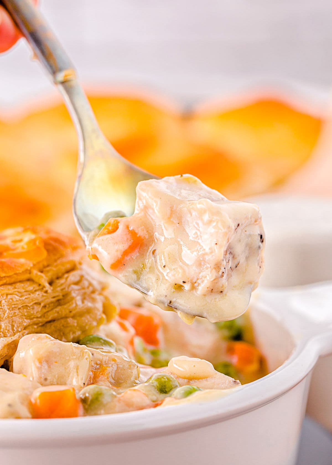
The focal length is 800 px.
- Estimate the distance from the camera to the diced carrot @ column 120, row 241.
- 192 mm.
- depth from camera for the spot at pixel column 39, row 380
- 177 mm.
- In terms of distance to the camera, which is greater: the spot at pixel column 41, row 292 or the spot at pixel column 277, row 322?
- The spot at pixel column 277, row 322.
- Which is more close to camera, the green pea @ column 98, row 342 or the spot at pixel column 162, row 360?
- The green pea @ column 98, row 342.
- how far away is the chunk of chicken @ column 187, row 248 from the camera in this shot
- 189 mm.
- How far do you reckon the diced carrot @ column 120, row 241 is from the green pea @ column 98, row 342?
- 29 mm.
